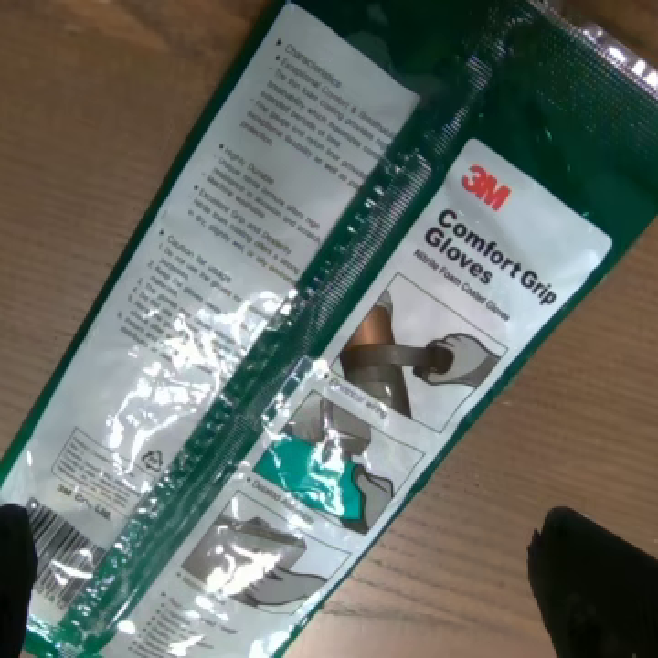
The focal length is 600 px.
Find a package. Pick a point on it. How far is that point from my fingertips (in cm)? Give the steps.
Where the fingertips would meet: pixel (272, 540), depth ≈ 9.5 cm
Package: pixel (443, 148), depth ≈ 18.9 cm
Forward = object depth - fingertip depth = 18.9 - 9.5 = 9.4 cm
Right of the fingertips ≈ 5.4 cm
Down from the fingertips ≈ -9.2 cm
Total distance = √(forward² + right² + down²) = √(9.4² + 5.4² + (-9.2)²) = 14.2 cm
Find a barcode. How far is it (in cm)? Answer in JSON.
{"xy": [68, 554], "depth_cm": 24.2}
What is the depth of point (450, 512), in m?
0.230
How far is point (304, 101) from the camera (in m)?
0.188
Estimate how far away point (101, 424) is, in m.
0.224
